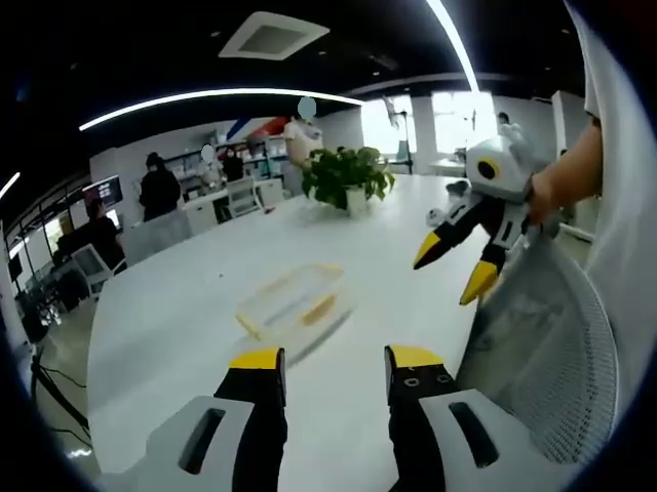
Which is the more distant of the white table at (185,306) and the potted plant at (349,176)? potted plant
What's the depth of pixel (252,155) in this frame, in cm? 392.6
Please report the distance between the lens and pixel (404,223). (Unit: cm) 73.7
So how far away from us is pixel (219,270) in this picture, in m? 0.582
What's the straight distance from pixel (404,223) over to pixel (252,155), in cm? 411.4
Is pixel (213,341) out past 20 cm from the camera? Yes.
